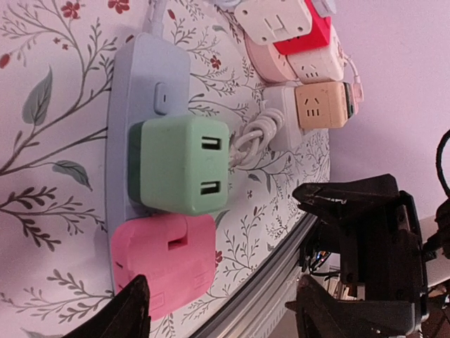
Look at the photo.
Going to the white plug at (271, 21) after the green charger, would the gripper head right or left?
Right

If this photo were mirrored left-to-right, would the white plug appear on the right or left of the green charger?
Left

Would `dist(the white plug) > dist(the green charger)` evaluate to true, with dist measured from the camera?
Yes

